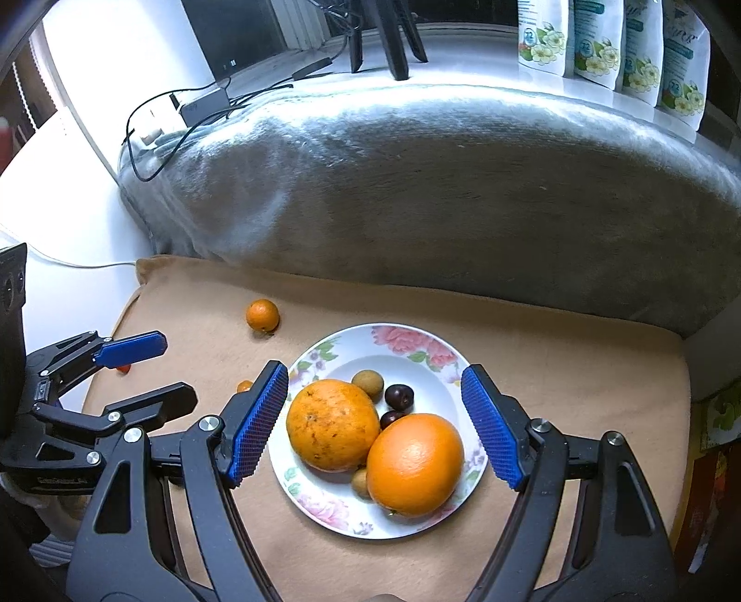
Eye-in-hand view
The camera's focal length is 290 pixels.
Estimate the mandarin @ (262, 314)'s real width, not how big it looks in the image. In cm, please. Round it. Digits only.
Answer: 4
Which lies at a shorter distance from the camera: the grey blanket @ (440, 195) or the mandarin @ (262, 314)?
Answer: grey blanket
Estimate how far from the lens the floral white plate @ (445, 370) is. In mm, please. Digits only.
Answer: 216
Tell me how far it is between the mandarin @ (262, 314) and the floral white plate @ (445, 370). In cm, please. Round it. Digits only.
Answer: 19
